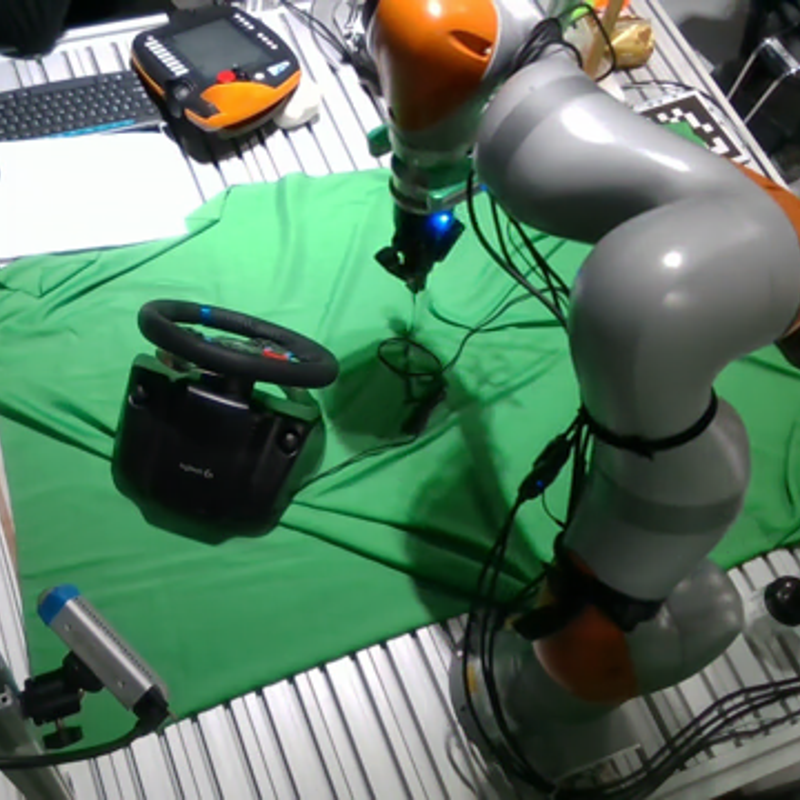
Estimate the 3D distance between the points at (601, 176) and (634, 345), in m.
0.178
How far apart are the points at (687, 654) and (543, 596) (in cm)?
14.1
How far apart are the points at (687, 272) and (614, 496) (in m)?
0.239
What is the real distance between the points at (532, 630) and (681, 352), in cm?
35.6
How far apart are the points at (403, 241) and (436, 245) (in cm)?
5.6
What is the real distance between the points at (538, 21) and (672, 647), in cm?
62.6
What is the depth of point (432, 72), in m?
1.002
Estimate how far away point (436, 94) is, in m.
1.025
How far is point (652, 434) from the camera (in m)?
0.817
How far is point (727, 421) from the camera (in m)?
0.835
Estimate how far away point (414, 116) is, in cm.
106.3
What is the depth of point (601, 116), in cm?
86.4
